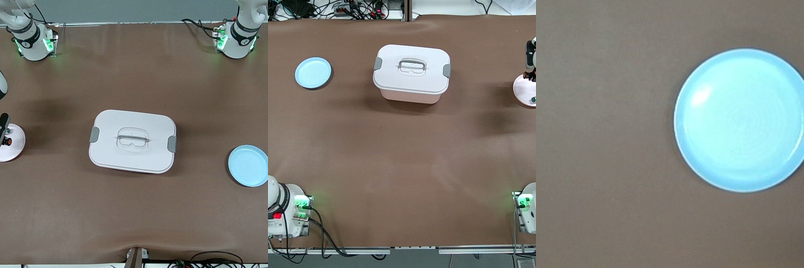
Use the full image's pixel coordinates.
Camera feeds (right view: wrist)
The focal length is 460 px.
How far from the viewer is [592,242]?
655 mm

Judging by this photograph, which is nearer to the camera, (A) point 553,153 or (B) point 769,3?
(B) point 769,3

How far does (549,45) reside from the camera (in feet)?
2.154

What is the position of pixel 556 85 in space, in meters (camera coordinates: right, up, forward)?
(-0.152, 0.063, 0.656)

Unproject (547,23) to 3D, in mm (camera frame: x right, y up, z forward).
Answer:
(-162, 145, 656)

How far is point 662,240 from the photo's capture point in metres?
0.640

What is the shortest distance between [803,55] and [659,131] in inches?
8.55

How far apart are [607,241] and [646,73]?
0.789ft

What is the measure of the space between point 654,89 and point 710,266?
25.7cm

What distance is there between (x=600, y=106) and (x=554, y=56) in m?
0.091

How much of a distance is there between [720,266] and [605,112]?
267 millimetres

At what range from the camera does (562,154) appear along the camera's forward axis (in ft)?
2.159

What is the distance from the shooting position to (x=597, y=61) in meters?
0.647

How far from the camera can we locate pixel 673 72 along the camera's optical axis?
2.073ft

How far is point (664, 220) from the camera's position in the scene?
25.16 inches

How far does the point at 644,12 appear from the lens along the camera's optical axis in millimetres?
636

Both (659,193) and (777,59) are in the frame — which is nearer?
(777,59)

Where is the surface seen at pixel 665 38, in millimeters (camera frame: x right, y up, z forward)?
(-4, 125, 632)

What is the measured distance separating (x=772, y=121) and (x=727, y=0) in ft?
0.547

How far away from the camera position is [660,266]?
0.641m
